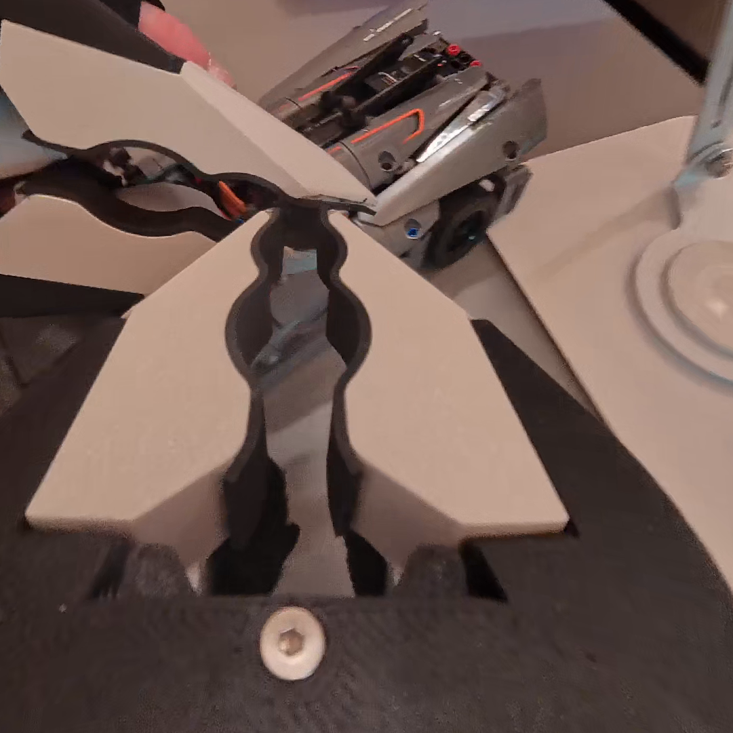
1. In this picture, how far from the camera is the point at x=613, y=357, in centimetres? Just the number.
26.3
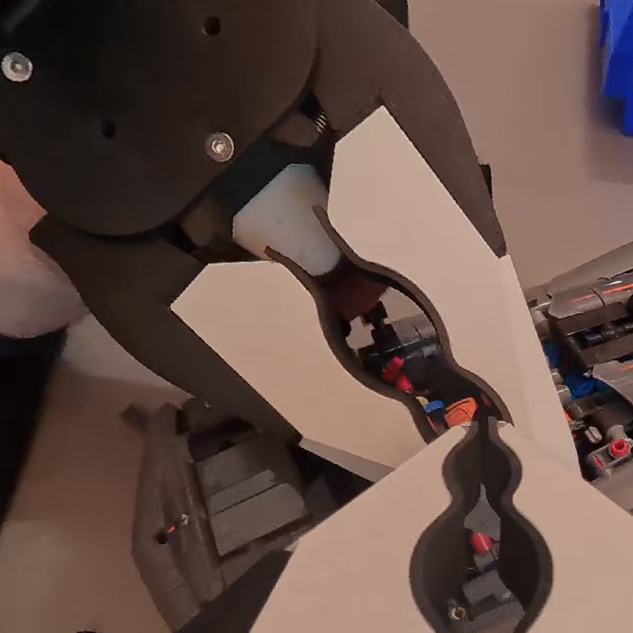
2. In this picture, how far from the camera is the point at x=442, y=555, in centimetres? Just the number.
9.4
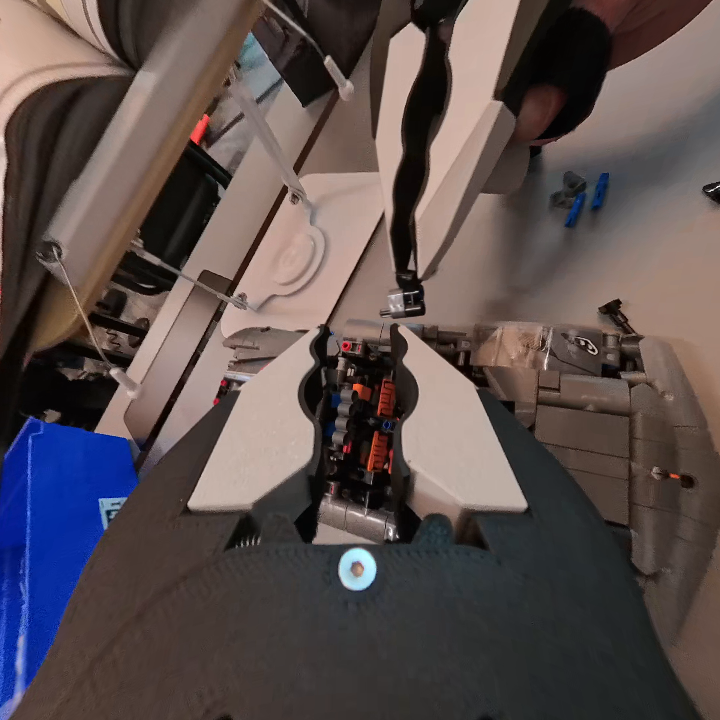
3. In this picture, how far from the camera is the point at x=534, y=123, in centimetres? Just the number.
11.5
